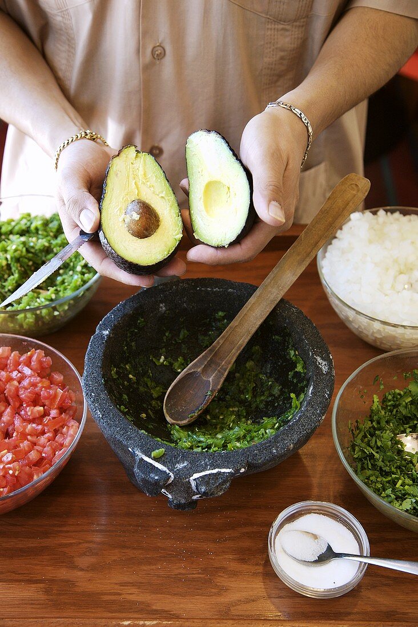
How far away from the viewer does the wooden spoon at (258, 307) sit? A rough figure will do.
29in
What's the straight distance from the bowl of chopped onion at (376, 276) over to the wooden spoon at (258, 307)? A rough figure will do.
5in
camera to the avocado half with pit at (139, 213) distance pls
A rough figure will do.
28in
Looking from the camera, how much further away is the bowl of chopped onion at (376, 276) than the glass bowl at (330, 513)? A rough figure will do.
5in
Which is further off, point (124, 103) or point (184, 464)?
point (124, 103)
Does the small glass dish of salt fall at a range of less than 70in from the camera? Write 1 for yes and 0 for no.
1
Report the depth value at point (154, 52). A rough figure will do.
33in
